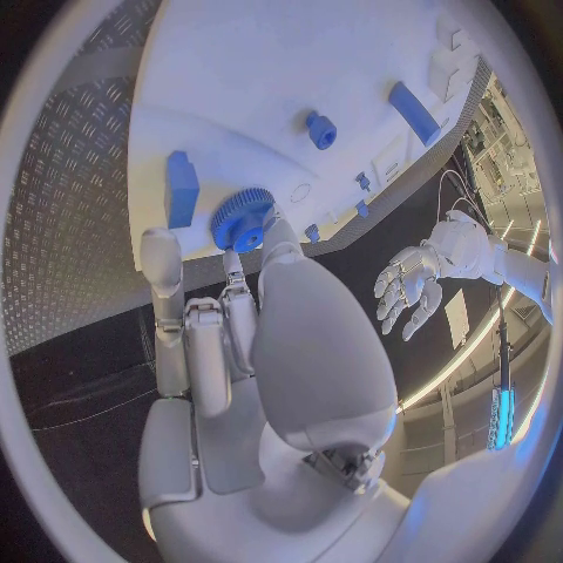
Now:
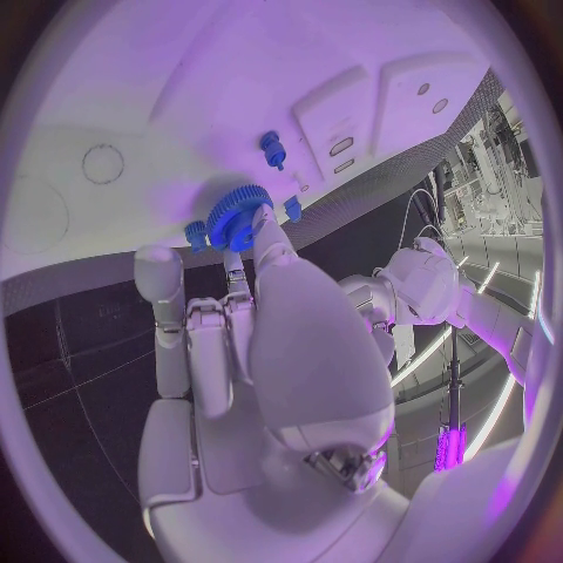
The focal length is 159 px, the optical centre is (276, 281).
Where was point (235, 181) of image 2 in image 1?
[339, 198]
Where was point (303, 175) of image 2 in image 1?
[370, 187]
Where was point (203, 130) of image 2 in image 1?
[339, 177]
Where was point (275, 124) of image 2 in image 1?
[364, 169]
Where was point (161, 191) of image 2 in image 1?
[310, 207]
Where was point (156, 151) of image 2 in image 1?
[320, 187]
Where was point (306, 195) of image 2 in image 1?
[369, 198]
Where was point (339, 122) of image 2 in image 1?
[391, 159]
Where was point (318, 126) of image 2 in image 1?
[382, 164]
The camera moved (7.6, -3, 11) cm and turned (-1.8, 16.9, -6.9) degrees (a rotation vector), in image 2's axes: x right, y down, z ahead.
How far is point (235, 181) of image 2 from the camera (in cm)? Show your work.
Same point in image 1: (339, 198)
Lens distortion: too large to triangulate
Depth by eye: about 12.3 cm
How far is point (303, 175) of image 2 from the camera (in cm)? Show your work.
Same point in image 1: (370, 187)
Lens distortion: too large to triangulate
Depth by eye: about 15.7 cm
